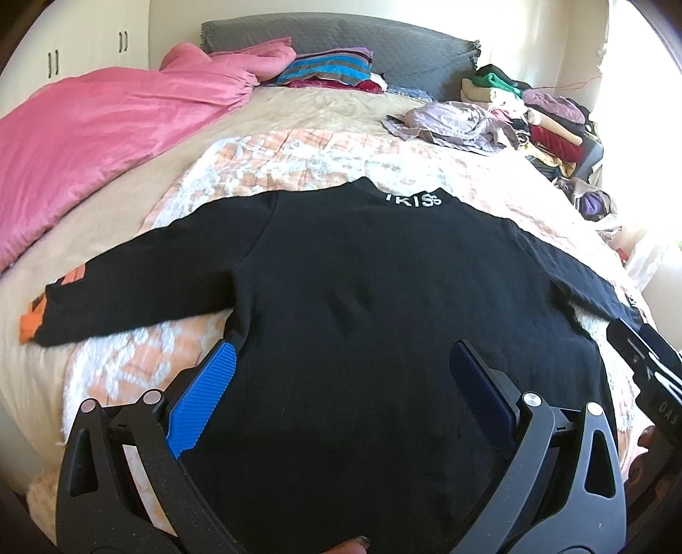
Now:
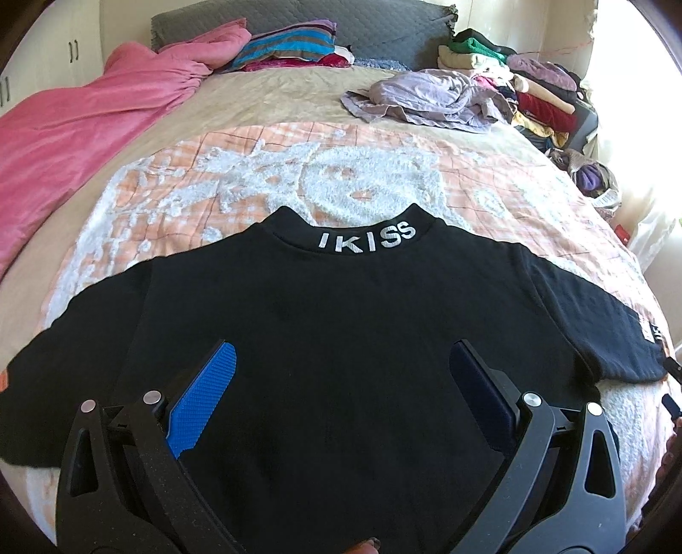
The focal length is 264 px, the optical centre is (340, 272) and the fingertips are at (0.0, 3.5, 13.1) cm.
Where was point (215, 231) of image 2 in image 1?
[314, 186]
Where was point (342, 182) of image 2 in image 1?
[393, 173]
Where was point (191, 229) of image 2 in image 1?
[294, 184]
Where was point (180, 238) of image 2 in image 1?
[290, 186]
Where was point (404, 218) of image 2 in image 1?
[434, 194]
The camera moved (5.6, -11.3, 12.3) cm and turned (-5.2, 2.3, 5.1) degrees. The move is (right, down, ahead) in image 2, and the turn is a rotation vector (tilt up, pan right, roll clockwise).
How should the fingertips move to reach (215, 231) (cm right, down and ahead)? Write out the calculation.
Same point in image 1: (314, 186)
Lens distortion: too large to triangulate
Estimated depth ≈ 23.5 cm
Right of the camera ≈ -12.2 cm
Down from the camera ≈ -4.0 cm
Offset = (right, down, depth) - fingertips = (-12.2, -4.0, 23.5) - (0.0, 3.5, 13.1) = (-12.2, -7.5, 10.4) cm
Between the fingers? no
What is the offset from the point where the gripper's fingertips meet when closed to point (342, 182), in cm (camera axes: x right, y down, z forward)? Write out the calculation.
Same point in image 1: (393, 173)
Lens distortion: too large to triangulate
Estimated depth ≈ 30.1 cm
Right of the camera ≈ 0.2 cm
Down from the camera ≈ -10.6 cm
Offset = (right, down, depth) - fingertips = (0.2, -10.6, 30.1) - (0.0, 3.5, 13.1) = (0.2, -14.1, 17.0) cm
Between the fingers? no
